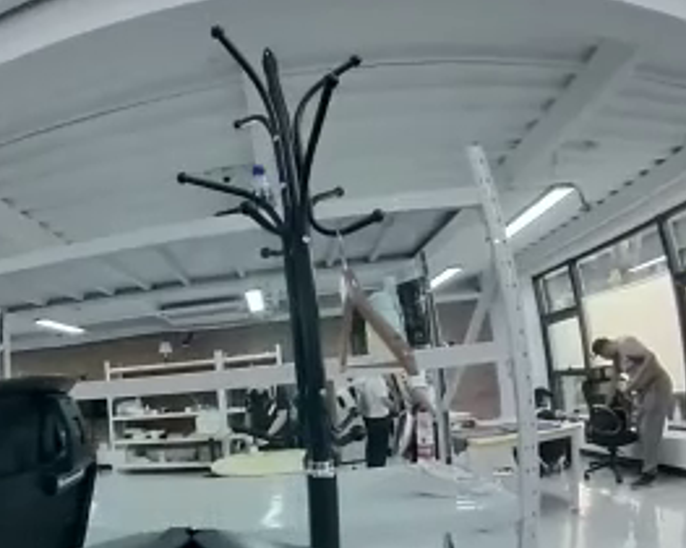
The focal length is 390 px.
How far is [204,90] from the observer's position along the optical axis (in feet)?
6.16

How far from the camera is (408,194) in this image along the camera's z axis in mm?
1142

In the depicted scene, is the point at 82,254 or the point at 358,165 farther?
the point at 358,165

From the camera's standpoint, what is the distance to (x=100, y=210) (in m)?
2.73

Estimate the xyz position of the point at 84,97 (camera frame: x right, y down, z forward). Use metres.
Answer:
(-1.214, -0.949, 1.652)

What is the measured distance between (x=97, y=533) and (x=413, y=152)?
2908 mm

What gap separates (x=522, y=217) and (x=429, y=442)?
2534 millimetres

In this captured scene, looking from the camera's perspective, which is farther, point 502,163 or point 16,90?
point 502,163

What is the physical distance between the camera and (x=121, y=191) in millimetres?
2568

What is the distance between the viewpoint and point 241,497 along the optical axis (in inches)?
45.99

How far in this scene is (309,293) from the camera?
63.1 cm

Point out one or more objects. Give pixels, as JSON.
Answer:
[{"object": "coat rack", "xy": [298, 335]}]

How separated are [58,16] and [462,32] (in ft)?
5.83

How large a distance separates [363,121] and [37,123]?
1.88 meters

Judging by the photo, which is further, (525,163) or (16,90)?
(525,163)

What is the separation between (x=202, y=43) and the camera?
4.396ft

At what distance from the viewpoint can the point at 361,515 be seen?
0.96 metres

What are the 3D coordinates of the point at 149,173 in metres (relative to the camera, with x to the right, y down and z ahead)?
(-1.257, -0.725, 2.455)
